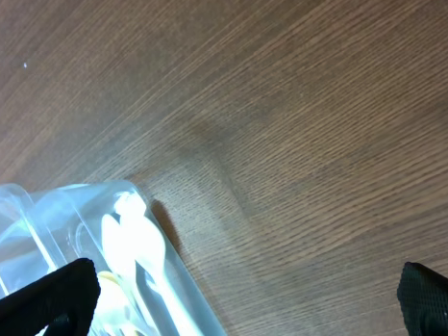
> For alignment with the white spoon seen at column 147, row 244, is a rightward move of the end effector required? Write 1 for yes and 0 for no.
0
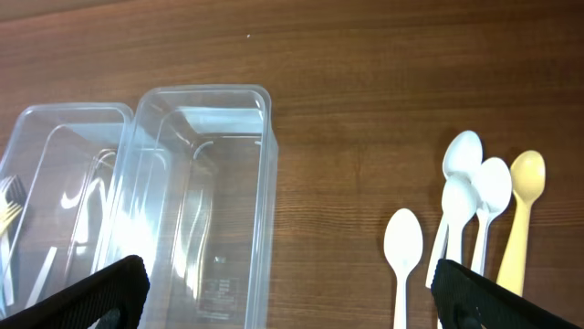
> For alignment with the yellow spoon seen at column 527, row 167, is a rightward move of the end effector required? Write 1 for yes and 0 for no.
1
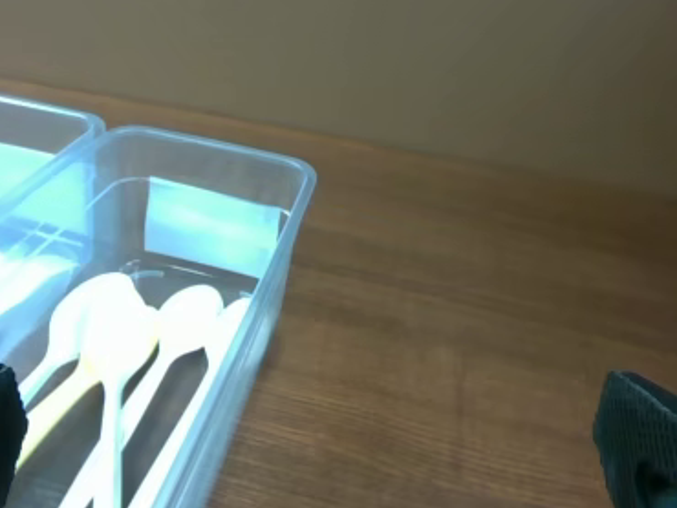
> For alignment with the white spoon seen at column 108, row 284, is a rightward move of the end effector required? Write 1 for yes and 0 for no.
0
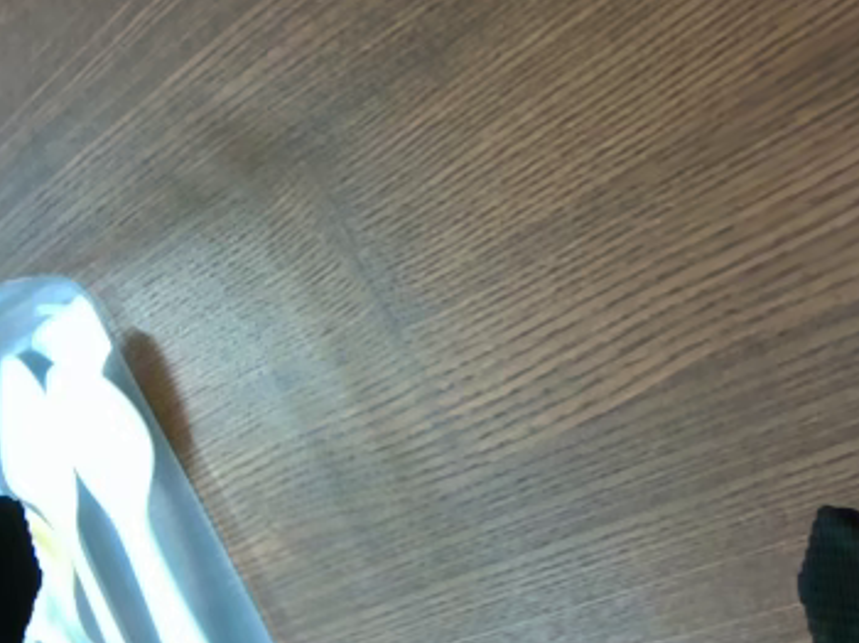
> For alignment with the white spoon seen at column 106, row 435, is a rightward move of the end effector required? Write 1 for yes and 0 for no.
0
